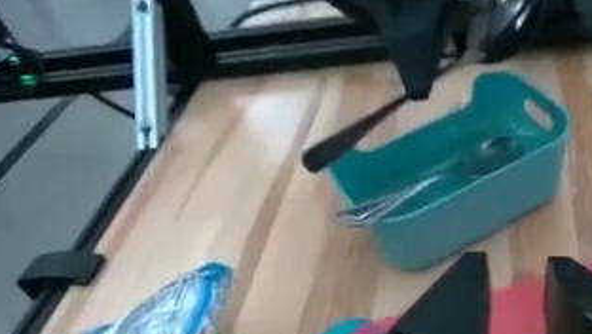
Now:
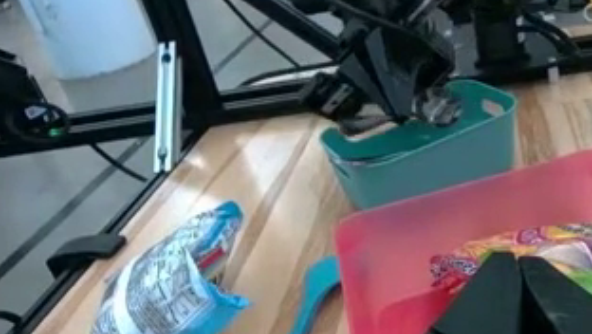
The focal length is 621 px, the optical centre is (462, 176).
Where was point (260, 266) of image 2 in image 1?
[258, 321]
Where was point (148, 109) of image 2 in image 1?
[128, 56]
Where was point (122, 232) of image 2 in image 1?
[99, 248]
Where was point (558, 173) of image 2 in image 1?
out of view
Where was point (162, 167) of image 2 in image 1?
[146, 144]
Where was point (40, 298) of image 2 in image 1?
out of view
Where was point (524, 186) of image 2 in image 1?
hidden
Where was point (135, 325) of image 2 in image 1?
out of view
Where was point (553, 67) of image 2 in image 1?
out of view
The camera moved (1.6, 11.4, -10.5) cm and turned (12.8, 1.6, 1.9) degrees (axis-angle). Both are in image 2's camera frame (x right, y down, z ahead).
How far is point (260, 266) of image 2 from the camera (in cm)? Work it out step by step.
Same point in image 1: (258, 321)
Lens distortion: small
Corrected for the turn = (258, 321) rotated by (-12.8, -1.6, -1.9) degrees = (228, 488)
Parallax in y = 488 − 266 = 222 px
Pixels from centre = 488 − 176 = 312 px
Depth = (focal length × move down − pixels from centre × move ahead) / parallax = (621 × 11.4 − 312 × (-10.5)) / 222 = (7079.4 − (-3276)) / 222 = 10355.4 / 222 = 46.6 cm
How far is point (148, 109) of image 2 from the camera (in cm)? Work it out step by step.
Same point in image 1: (128, 56)
Lens distortion: small
Corrected for the turn = (128, 56) rotated by (-12.8, -1.6, -1.9) degrees = (109, 207)
Parallax in y = 207 − 109 = 98 px
Pixels from centre = 207 − 176 = 31 px
Depth = (focal length × move down − pixels from centre × move ahead) / parallax = (621 × 11.4 − 31 × (-10.5)) / 98 = (7079.4 − (-325.5)) / 98 = 7404.9 / 98 = 75.6 cm
